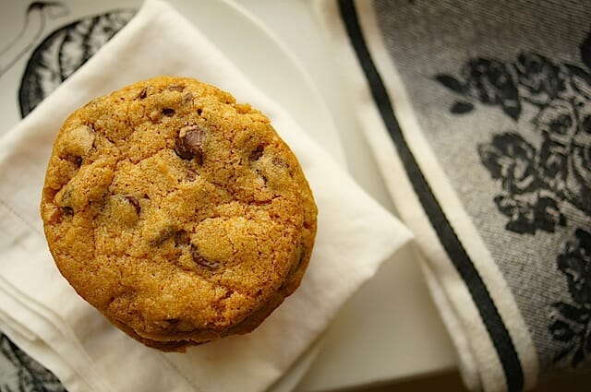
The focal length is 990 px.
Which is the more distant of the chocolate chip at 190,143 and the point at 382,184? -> the point at 382,184
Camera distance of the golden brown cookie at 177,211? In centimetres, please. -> ~28.8 cm
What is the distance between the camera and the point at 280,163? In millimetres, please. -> ~293 mm
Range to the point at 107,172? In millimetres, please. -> ~290 mm
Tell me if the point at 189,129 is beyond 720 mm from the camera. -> no
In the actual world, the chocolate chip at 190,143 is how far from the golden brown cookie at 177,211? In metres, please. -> ~0.020 m
